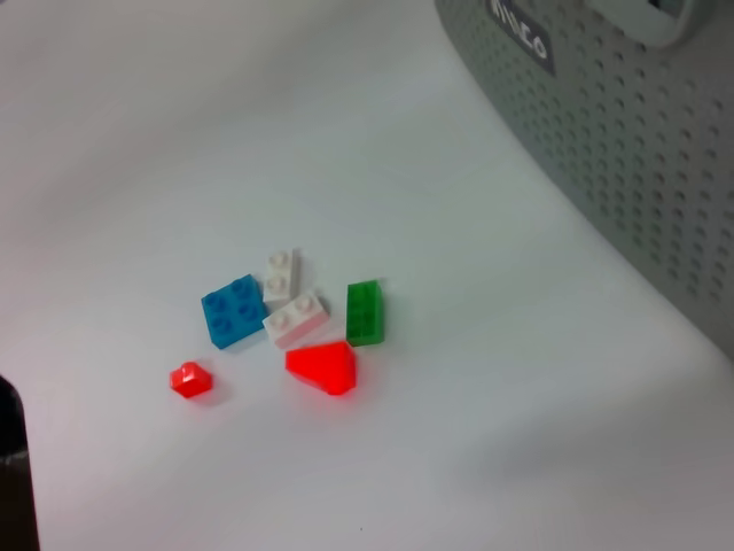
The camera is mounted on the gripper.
Could you check which is nearer to the camera, pixel 169,336 or pixel 295,441?

pixel 295,441

Pixel 592,185 and pixel 479,264: which of them is farther from the lens?

pixel 479,264

Which object, pixel 614,132 or pixel 310,46, has more distance to the camera?

pixel 310,46

Along the viewing direction, how far away is pixel 143,232, in centimetres? Just the number.

44.0

How far is pixel 295,441 from pixel 310,46, in centimetres? Just the number.

27.4

For the log: distance between pixel 479,264 and pixel 143,232, in centimetres? Just the number.

22.0

